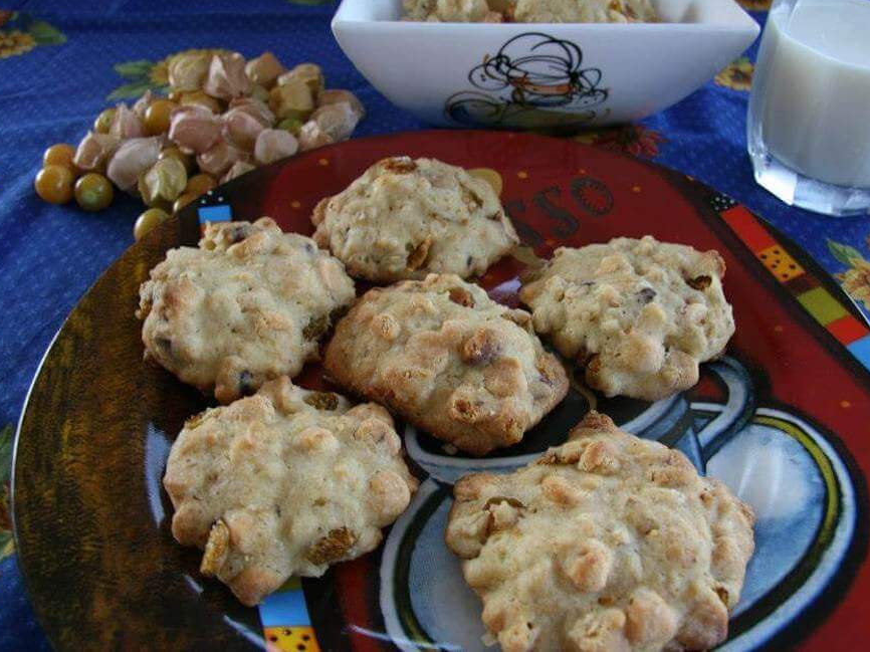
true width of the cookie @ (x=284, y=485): 79 mm
